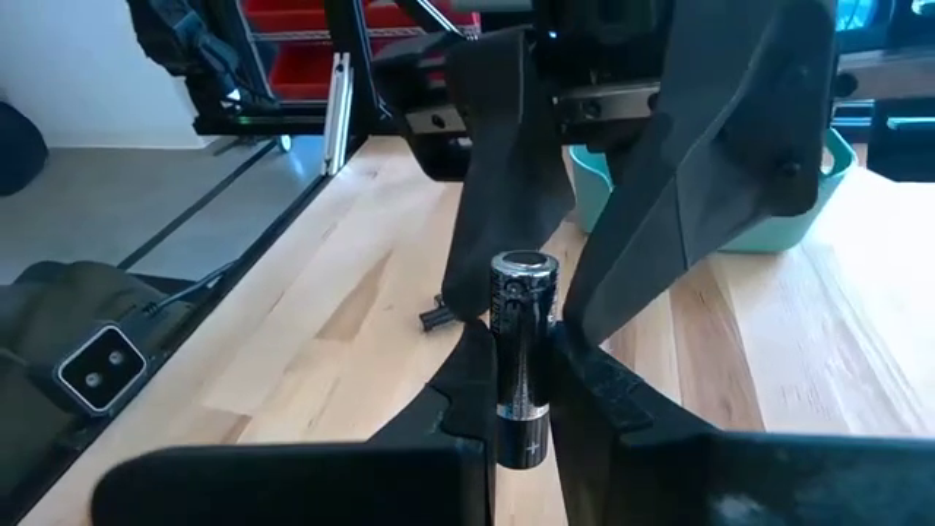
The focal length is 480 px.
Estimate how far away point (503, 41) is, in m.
0.129
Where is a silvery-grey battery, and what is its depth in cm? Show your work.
Pixel: (522, 351)
Opposite edges: (520, 468), (525, 250)
Size in pixels = √((525 − 520)² + (468 − 250)²) = 218 px
Physical size ≈ 4.8 cm
Depth = focal length × physical size / size in pixels = 480 × 4.8 / 218 = 10.6 cm
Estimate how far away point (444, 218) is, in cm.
46.5
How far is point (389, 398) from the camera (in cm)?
30.7
